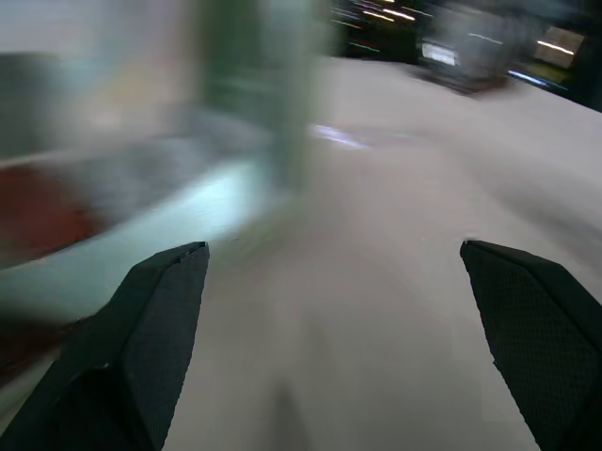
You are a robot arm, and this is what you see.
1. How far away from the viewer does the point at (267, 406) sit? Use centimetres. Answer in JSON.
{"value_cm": 13.3}
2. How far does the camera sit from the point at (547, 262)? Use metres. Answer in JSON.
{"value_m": 0.077}
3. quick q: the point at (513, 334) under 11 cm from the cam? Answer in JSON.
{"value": true}
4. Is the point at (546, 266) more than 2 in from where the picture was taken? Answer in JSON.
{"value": true}
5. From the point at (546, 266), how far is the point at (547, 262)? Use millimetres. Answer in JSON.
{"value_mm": 3}
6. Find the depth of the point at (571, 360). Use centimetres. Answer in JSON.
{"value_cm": 6.3}
